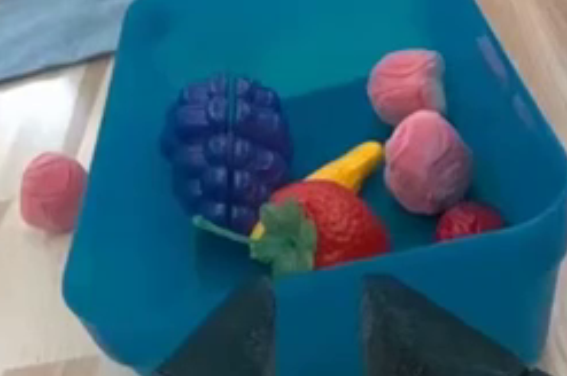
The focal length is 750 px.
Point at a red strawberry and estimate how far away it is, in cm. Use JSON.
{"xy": [469, 212], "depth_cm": 23.0}
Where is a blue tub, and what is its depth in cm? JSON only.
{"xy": [292, 17], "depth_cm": 32.0}
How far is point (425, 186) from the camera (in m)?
0.243
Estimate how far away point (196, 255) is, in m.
0.276
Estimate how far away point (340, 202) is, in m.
0.225
